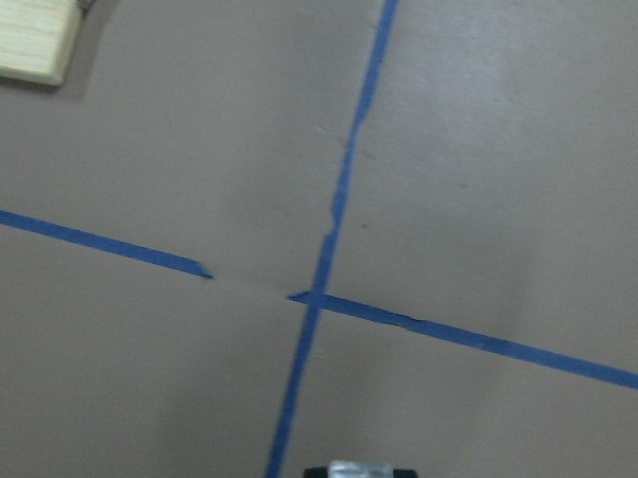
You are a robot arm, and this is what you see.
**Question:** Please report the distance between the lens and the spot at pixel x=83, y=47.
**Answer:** 371 mm

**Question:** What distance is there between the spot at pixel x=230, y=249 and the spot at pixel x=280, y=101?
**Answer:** 113 mm

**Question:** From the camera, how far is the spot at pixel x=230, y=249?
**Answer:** 342 mm

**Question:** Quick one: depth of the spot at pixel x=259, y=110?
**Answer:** 355 mm

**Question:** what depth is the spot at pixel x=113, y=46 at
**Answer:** 370 mm

